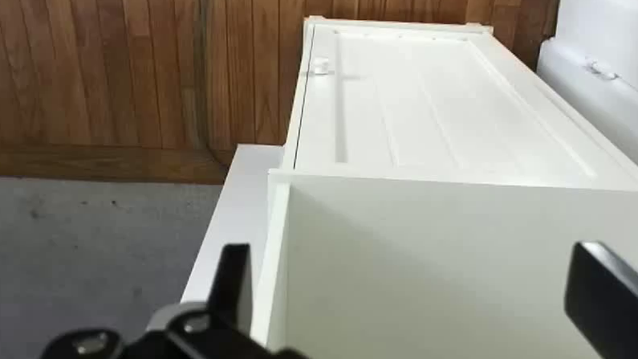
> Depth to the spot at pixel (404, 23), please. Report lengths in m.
1.247 m
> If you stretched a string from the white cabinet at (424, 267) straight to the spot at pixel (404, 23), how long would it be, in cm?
78.8 cm
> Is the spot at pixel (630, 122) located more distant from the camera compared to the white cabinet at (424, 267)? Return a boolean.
true
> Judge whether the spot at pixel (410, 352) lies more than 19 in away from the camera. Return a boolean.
true
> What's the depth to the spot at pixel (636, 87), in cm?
96.7 cm
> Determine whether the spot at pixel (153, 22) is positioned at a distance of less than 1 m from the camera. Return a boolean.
false
